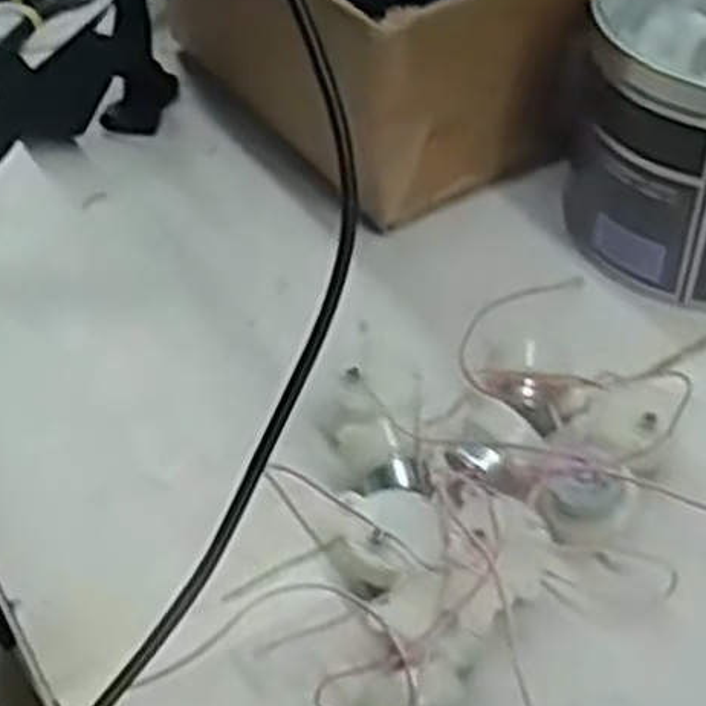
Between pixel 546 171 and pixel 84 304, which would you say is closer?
pixel 84 304

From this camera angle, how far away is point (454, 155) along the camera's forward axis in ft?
1.63

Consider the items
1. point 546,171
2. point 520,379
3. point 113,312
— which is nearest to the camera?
point 520,379

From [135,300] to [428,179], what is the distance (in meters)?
0.14

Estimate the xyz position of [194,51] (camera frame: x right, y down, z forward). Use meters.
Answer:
(-0.083, -0.158, 0.604)

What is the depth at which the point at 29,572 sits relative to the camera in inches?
15.59

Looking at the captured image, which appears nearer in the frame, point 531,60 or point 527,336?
point 527,336

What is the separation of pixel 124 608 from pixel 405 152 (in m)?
0.22

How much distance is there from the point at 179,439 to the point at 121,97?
0.23 metres

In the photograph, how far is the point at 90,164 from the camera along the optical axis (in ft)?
1.82

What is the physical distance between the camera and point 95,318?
475mm

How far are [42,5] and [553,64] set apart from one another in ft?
1.01

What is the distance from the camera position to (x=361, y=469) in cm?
39.5

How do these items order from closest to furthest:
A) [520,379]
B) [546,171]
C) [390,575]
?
[390,575] → [520,379] → [546,171]

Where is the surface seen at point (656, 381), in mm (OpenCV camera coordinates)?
(107, 10, 412)

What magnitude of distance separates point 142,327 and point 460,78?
0.16 m

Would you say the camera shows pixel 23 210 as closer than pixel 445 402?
No

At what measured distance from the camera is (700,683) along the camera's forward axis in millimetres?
360

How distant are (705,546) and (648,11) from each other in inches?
9.58

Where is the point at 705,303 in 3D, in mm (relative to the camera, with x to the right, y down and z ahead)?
(141, -20, 470)

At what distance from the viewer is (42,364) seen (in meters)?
0.46

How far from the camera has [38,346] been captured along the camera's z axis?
0.46m

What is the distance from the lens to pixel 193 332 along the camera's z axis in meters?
0.47
